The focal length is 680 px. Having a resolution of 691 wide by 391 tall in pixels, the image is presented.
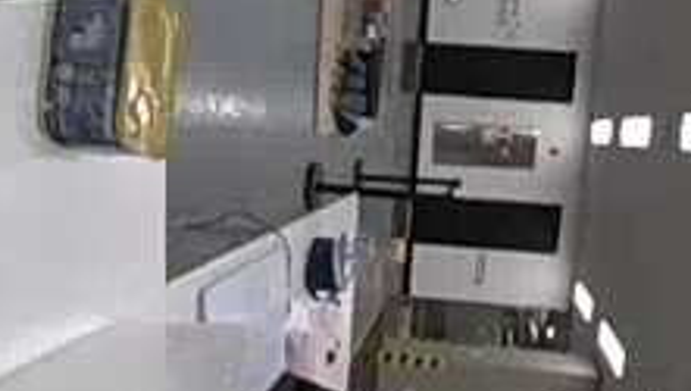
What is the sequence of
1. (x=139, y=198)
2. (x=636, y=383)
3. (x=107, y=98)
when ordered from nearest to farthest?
(x=107, y=98), (x=139, y=198), (x=636, y=383)

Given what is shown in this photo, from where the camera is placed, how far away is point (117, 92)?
0.37 m

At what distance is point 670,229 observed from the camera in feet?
17.86

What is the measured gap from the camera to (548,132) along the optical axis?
33.770 ft

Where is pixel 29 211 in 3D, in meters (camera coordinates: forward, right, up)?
(0.390, -0.170, -0.009)

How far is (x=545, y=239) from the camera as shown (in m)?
10.35

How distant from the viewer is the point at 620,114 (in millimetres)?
7974

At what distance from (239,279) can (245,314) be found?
0.196 feet

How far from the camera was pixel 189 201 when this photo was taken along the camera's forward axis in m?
3.07

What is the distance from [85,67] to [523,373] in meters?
7.96

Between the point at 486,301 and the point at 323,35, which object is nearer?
the point at 323,35

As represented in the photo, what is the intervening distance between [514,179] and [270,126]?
7.20 m

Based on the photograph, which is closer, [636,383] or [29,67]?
[29,67]

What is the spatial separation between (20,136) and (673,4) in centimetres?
675.3

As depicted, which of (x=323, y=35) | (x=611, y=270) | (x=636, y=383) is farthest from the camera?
(x=611, y=270)

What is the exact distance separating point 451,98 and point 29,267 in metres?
10.47

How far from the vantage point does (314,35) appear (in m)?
4.44

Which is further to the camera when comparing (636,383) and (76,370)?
(636,383)

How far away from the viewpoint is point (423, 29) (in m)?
10.67

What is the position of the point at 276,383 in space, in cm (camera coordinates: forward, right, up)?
(120.6, -11.9, -33.4)

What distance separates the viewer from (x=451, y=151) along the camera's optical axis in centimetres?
1060.3

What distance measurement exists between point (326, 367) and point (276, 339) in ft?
1.53

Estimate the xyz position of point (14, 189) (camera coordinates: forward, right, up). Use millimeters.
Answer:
(377, -171, 2)
